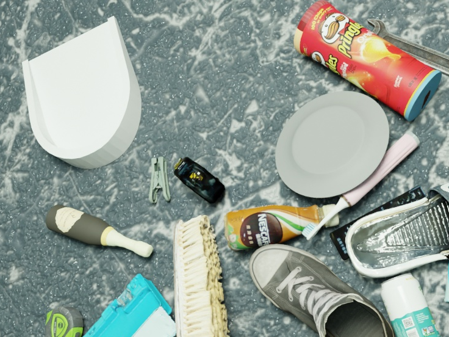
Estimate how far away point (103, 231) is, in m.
0.871
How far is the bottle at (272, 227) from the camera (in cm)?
82.6
